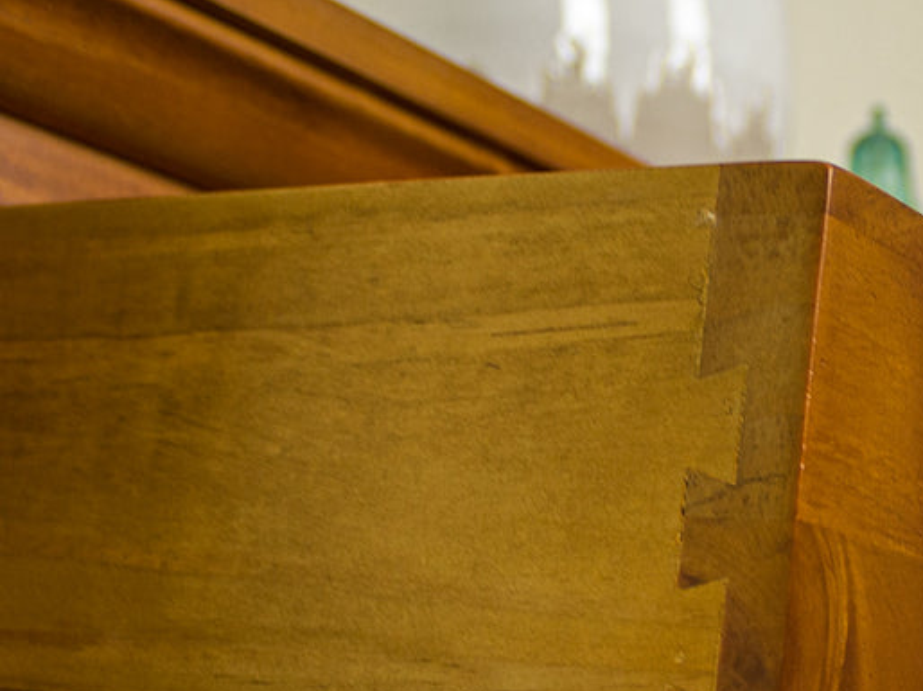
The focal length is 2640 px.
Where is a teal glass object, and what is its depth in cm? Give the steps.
Position in the image: (884, 160)
Edge pixels: (871, 112), (913, 207)
Size in pixels = √((913 - 871)² + (207 - 112)²) = 104 px
Real size ≈ 3.7 cm
Distance from the camera = focal length × real size / size in pixels = 2640 × 3.7 / 104 = 93.9 cm
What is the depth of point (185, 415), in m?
0.502
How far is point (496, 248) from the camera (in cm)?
47.8
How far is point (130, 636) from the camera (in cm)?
49.9
